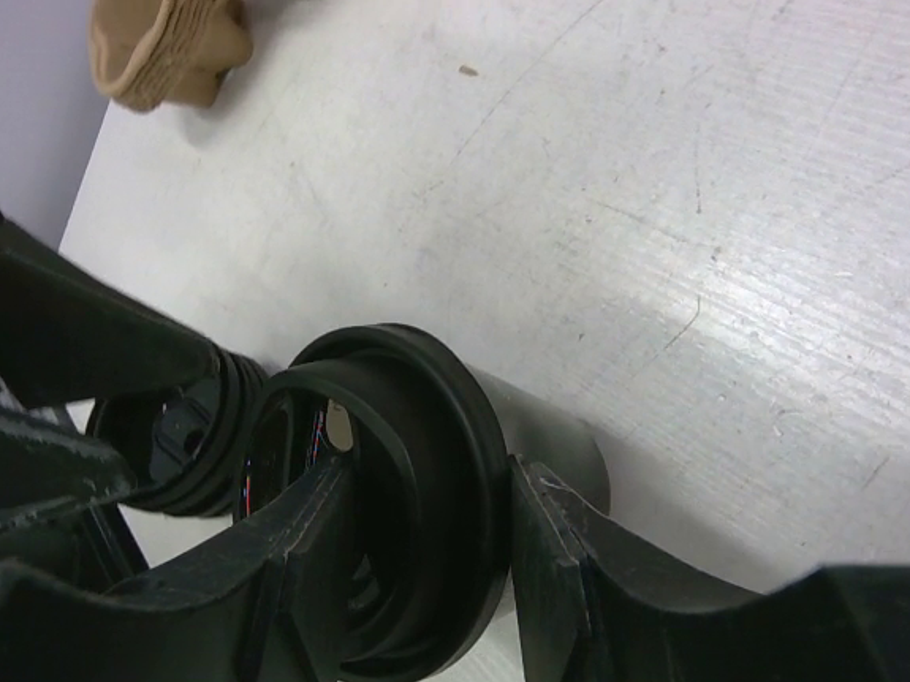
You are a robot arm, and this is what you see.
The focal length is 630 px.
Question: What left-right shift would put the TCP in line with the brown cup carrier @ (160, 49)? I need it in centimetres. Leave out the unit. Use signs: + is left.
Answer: +15.5

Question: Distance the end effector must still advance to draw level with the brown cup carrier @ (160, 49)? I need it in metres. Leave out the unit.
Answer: 0.287

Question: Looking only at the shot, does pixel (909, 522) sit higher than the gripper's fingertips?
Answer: no

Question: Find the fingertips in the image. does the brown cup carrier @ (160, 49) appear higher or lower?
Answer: higher

